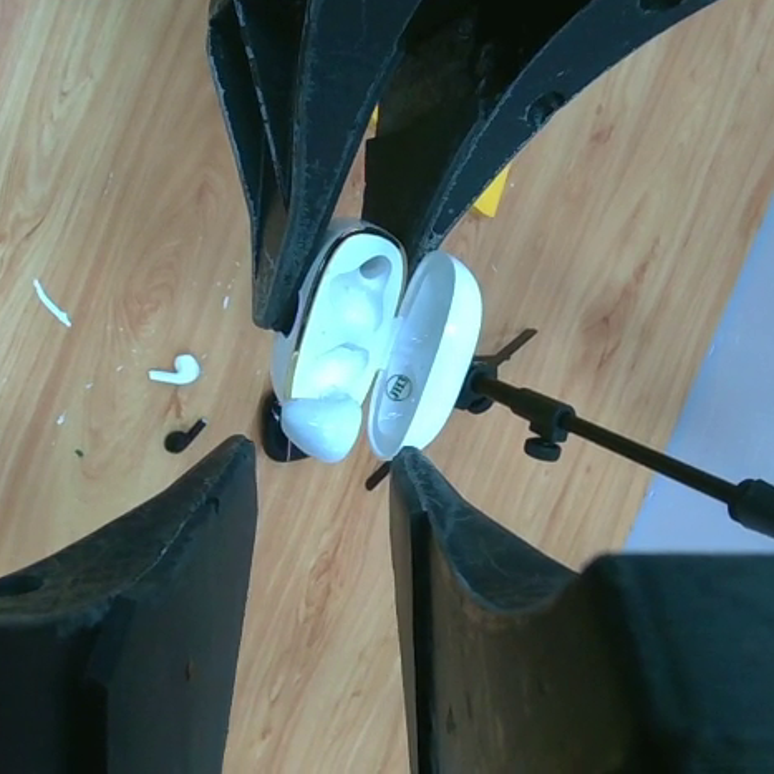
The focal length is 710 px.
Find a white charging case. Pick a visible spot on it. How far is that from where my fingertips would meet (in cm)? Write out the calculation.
Where the fingertips would meet: at (320, 458), depth ≈ 14.9 cm
White charging case: at (388, 327), depth ≈ 17.7 cm
Forward = object depth − fingertip depth = 17.7 − 14.9 = 2.8 cm
Right of the fingertips ≈ 1.6 cm
Down from the fingertips ≈ -2.9 cm
Total distance = √(forward² + right² + down²) = √(2.8² + 1.6² + (-2.9)²) = 4.3 cm
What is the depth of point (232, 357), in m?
0.479
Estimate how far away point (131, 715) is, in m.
0.067
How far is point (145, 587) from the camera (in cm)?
7.5
